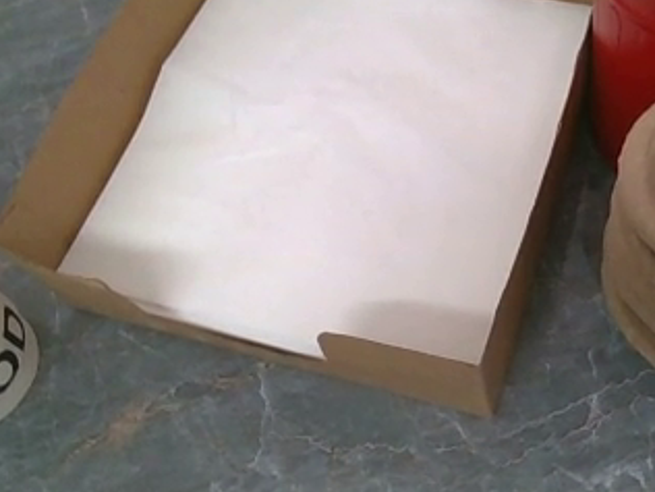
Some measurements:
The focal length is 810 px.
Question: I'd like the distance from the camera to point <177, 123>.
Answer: That's 40.4 cm.

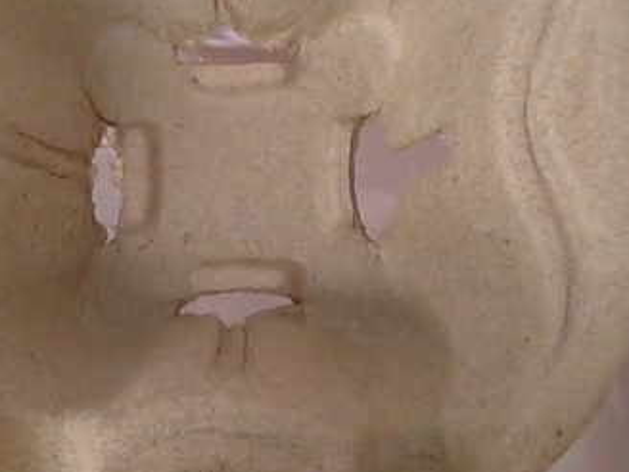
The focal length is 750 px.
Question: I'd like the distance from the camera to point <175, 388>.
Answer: That's 9.6 cm.

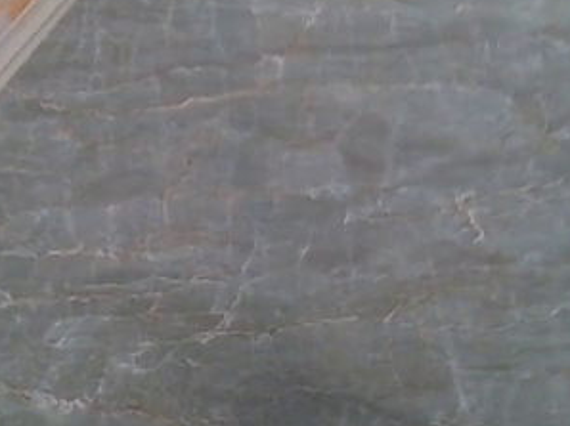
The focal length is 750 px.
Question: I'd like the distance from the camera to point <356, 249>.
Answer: That's 28.0 cm.

